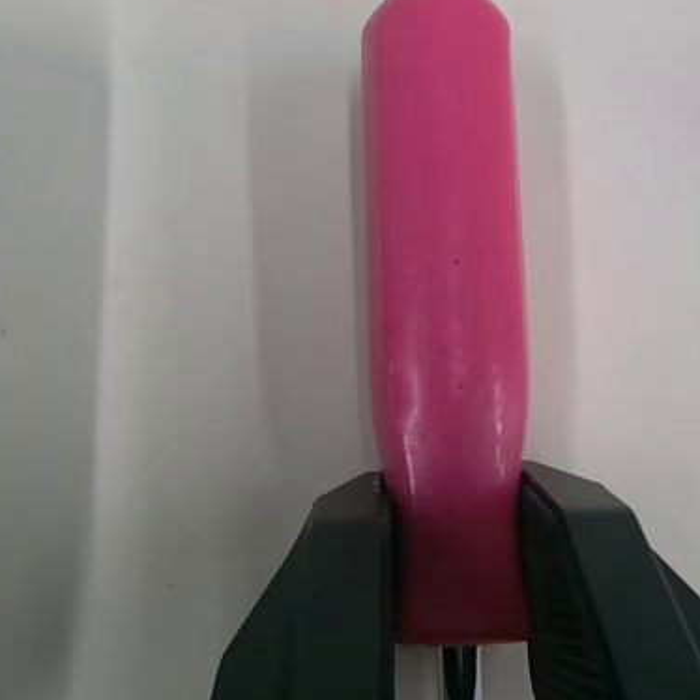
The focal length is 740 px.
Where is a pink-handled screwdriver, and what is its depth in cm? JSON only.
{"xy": [450, 343], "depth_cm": 9.1}
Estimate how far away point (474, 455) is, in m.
0.089
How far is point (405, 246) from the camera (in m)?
0.094
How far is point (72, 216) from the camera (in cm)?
11.3
